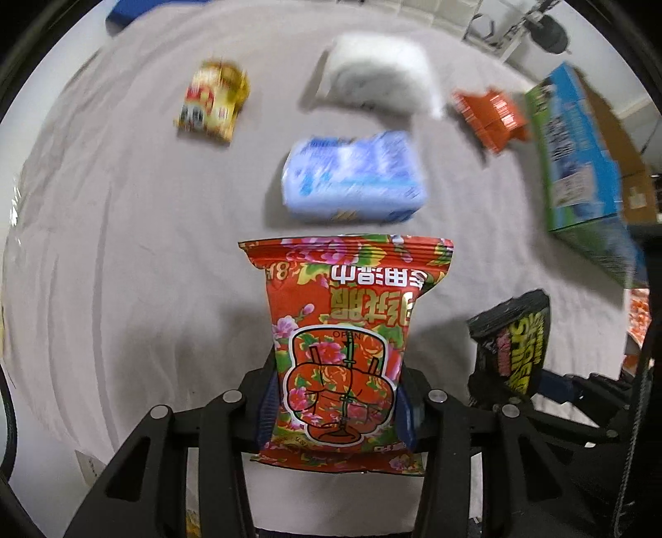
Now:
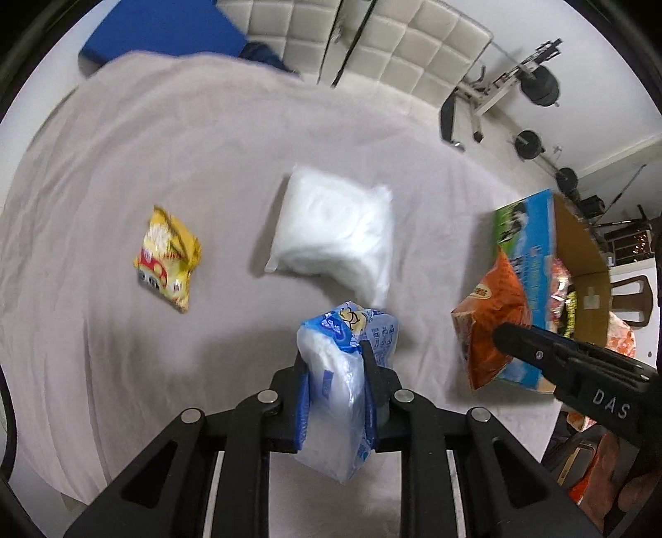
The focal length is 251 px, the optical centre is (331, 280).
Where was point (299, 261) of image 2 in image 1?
[350, 81]
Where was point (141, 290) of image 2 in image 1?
[179, 143]
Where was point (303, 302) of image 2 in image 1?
[359, 126]
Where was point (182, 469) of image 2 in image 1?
on the gripper
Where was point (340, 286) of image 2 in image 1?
[394, 114]
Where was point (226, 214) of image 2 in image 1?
[274, 71]
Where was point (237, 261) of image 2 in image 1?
[286, 98]
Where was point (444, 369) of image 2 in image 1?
[520, 218]
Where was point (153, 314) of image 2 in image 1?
[189, 156]
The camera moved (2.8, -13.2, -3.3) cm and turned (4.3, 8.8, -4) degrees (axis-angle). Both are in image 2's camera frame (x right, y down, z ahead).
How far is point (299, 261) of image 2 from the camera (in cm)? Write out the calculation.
Same point in image 1: (350, 81)
Lens distortion: too large to triangulate
Estimated depth: about 20.5 cm
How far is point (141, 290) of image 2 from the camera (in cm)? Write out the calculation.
Same point in image 1: (179, 143)
Lens distortion: too large to triangulate
Estimated depth: about 18.9 cm
